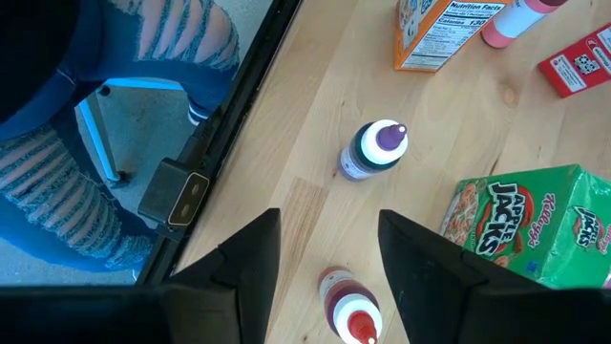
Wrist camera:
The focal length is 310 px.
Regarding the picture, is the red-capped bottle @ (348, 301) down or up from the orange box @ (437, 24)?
down

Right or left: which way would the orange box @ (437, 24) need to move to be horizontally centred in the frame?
left

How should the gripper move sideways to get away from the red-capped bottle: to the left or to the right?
left

